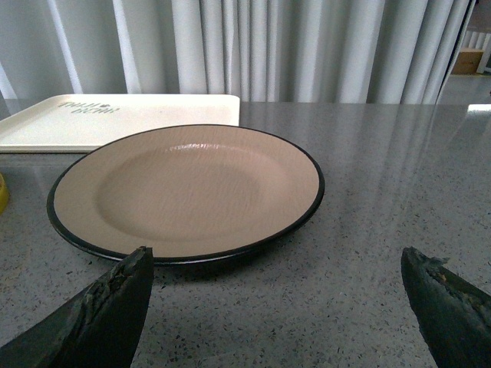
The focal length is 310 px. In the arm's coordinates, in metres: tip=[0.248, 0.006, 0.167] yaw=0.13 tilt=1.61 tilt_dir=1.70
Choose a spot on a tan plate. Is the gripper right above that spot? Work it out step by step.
Tan plate: at (198, 193)
Where the gripper would land: below the image
Gap right in the image ≈ -0.056 m
Gap up in the image ≈ 0.179 m
Image right, in the arm's axes = (cos(yaw), sin(yaw)) = (cos(0.13), sin(0.13)) = (0.992, 0.130)
Image up, in the arm's axes = (-sin(yaw), cos(yaw)) = (-0.130, 0.992)
Move = gap right × image right + gap up × image up = -0.056 × (0.992, 0.130) + 0.179 × (-0.130, 0.992) = (-0.079, 0.170) m
Target = tip + move = (0.248, 0.006) + (-0.079, 0.170) = (0.169, 0.176) m
Length of the move = √((-0.079)² + 0.170²) = 0.187 m
Lined up (within 0.02 m)? 0.187 ≥ 0.02, so no
